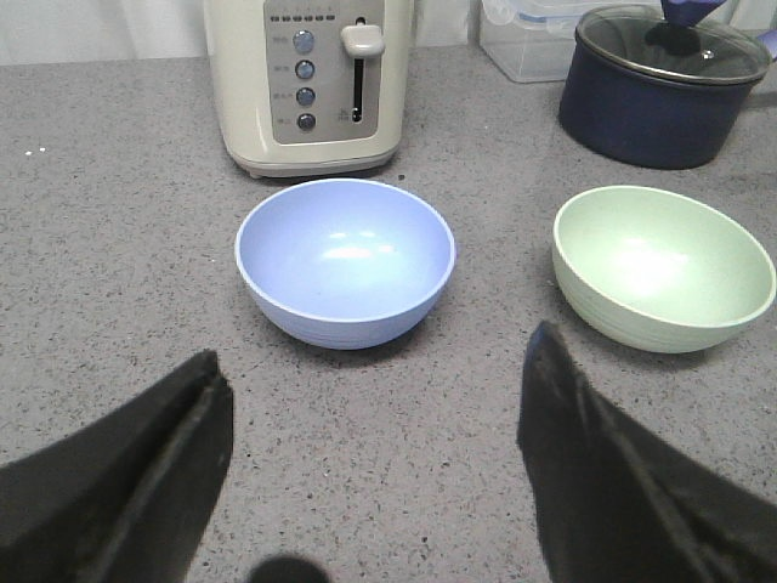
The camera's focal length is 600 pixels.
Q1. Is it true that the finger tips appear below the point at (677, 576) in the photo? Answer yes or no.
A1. no

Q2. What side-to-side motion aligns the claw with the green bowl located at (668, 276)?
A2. 20.2 cm right

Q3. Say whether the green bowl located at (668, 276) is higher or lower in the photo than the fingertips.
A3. higher

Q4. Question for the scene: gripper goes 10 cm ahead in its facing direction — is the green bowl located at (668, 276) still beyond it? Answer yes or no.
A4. yes

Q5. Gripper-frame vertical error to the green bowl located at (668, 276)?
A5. 8.4 cm down

